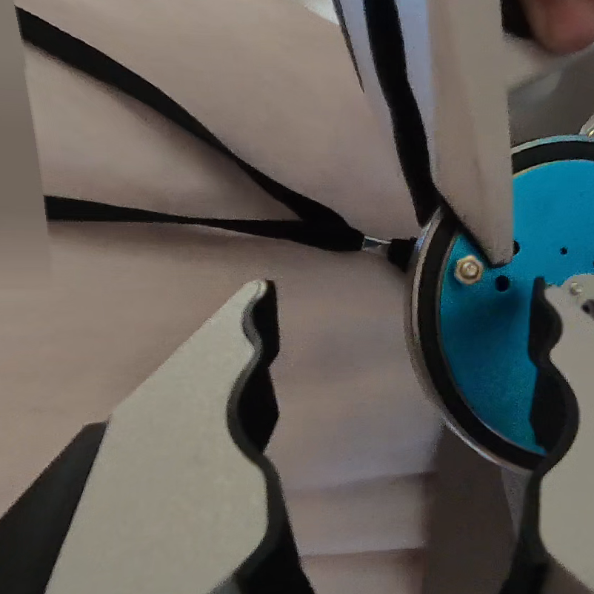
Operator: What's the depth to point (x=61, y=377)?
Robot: It's 27.1 cm away.
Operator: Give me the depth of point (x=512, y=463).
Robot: I'd estimate 14.8 cm.
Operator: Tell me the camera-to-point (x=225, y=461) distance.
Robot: Depth: 8.6 cm.
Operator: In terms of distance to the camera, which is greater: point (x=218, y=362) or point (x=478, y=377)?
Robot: Point (x=478, y=377) is the farther one.
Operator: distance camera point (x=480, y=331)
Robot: Roughly 15.1 cm.
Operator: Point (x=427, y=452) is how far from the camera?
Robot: Roughly 28.5 cm.
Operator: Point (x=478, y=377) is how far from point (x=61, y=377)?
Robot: roughly 18.7 cm
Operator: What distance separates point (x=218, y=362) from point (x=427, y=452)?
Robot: Just about 20.4 cm.
